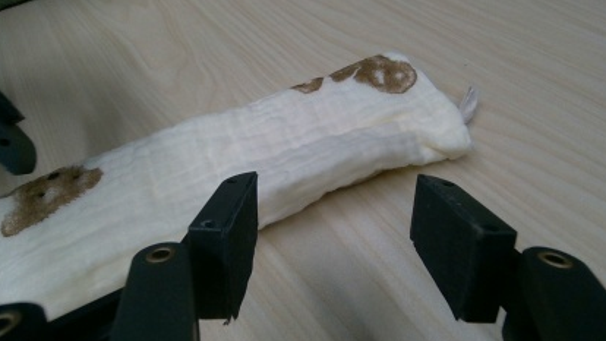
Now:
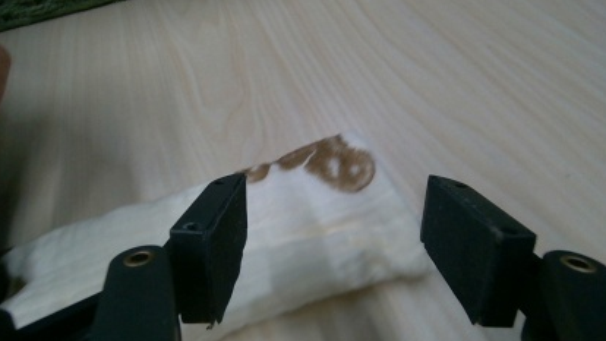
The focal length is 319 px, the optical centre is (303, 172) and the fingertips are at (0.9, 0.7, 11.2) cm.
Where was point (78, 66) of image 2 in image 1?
[5, 58]
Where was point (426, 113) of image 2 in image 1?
[350, 42]
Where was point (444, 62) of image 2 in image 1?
[356, 5]
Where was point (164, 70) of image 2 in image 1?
[102, 49]
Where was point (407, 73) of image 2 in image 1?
[328, 17]
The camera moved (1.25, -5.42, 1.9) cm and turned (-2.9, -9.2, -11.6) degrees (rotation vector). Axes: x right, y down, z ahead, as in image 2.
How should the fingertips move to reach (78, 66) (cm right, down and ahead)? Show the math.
Match in image 1: (5, 58)
Lens distortion: small
Without the rotation = (5, 58) rotated by (2.9, 9.2, 11.6) degrees = (110, 6)
Shift in y = 6 − 66 = -60 px
Pixels from centre = 6 − 172 = -166 px
Depth = (focal length × move down − pixels from centre × move ahead) / shift = (319 × (-5.42) − (-166) × 1.9) / (-60) = (-1728.98 − (-315.4)) / (-60) = -1413.58 / (-60) = 23.6 cm
Right of the camera ≈ -16.8 cm
Down from the camera ≈ -8.0 cm
Offset = (right, down, depth) − fingertips = (-16.8, -8.0, 23.6) − (0.9, 0.7, 11.2) = (-17.7, -8.7, 12.4) cm
Is that point where the fingertips would close? no
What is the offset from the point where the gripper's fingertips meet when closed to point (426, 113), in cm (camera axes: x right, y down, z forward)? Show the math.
Match in image 1: (350, 42)
Lens distortion: small
Without the rotation = (350, 42) rotated by (2.9, 9.2, 11.6) degrees = (435, 35)
Shift in y = 35 − 113 = -78 px
Pixels from centre = 35 − 172 = -137 px
Depth = (focal length × move down − pixels from centre × move ahead) / shift = (319 × (-5.42) − (-137) × 1.9) / (-78) = (-1728.98 − (-260.3)) / (-78) = -1468.68 / (-78) = 18.8 cm
Right of the camera = (x − centre x) × depth / focal length = (426 − 303) × 18.8 / 319 = 7.2 cm
Down from the camera = (y − centre y) × depth / focal length = (113 − 172) × 18.8 / 319 = -3.5 cm
Offset = (right, down, depth) − fingertips = (7.2, -3.5, 18.8) − (0.9, 0.7, 11.2) = (6.3, -4.2, 7.6) cm
Is that point where the fingertips would close? no
